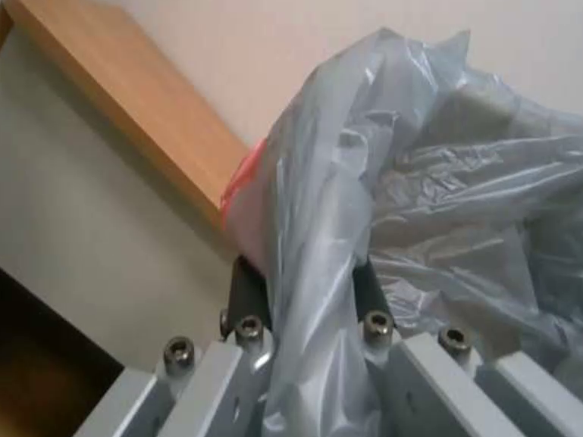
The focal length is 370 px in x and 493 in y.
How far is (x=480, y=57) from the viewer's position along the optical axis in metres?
0.67

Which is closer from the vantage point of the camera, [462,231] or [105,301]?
[462,231]

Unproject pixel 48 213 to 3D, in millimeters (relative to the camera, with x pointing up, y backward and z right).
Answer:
(3, -306, -213)

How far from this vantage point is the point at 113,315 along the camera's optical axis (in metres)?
0.34

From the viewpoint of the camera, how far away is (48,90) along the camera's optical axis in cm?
28.0

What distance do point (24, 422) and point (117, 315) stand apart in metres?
0.26

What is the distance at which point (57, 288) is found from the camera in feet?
1.07

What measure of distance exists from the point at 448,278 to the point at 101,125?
0.27 meters

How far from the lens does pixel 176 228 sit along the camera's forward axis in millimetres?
332

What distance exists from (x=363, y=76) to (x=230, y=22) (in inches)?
19.72

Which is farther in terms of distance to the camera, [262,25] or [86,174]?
[262,25]

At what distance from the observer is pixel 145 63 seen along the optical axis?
43.5cm

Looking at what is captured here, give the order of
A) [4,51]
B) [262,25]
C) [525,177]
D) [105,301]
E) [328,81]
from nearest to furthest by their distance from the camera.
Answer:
[328,81] → [525,177] → [4,51] → [105,301] → [262,25]

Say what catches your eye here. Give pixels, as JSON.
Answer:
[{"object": "film", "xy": [327, 243]}]

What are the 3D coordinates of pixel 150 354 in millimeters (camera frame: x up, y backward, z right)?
(-102, -361, -142)

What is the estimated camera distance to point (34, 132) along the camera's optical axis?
28.6 cm

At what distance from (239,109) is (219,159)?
0.706ft

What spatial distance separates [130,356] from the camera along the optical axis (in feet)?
1.17
